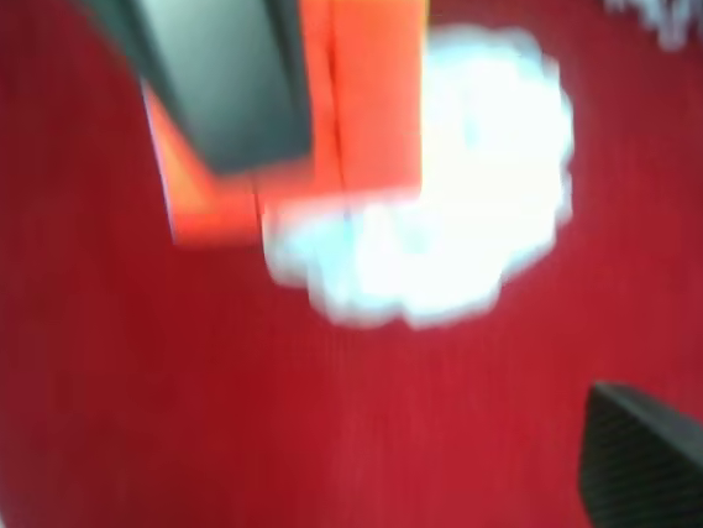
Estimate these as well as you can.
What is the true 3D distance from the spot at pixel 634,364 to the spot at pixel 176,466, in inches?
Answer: 9.6 in
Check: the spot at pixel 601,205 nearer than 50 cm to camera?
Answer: yes
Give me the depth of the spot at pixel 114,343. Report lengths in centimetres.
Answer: 39.5 cm
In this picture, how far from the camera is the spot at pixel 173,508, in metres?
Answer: 0.379 m
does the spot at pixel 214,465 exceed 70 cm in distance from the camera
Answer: no
